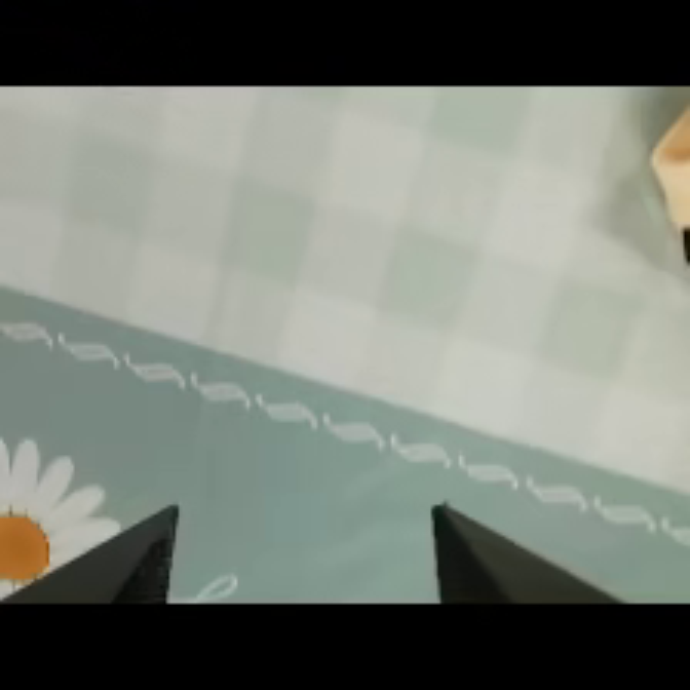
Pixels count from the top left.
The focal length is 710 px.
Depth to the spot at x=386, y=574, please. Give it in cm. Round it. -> Around 37 centimetres.
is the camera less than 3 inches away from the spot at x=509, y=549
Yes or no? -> No.
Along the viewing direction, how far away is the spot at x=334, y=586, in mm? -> Around 376 millimetres.
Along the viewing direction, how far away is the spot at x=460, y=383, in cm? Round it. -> Around 35 centimetres.
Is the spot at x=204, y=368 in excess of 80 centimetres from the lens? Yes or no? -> No.
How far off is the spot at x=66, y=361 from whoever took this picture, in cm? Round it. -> Around 37 centimetres.
